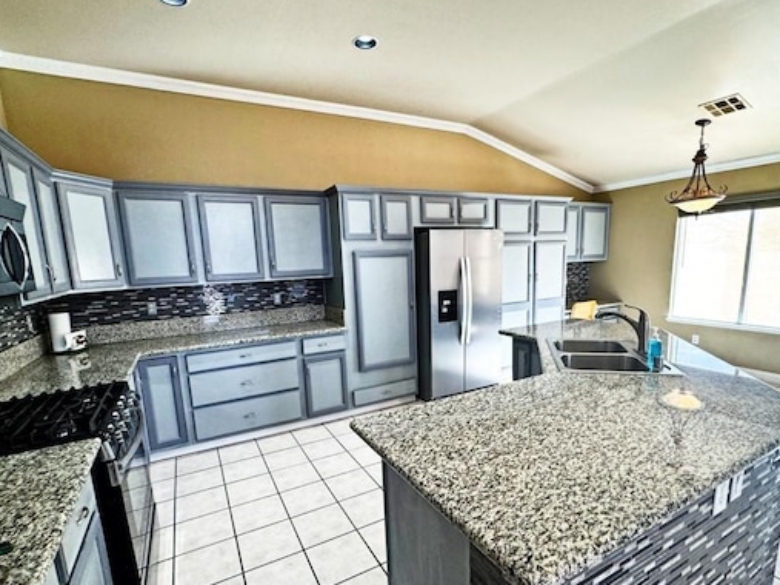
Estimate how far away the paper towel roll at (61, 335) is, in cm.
279.9
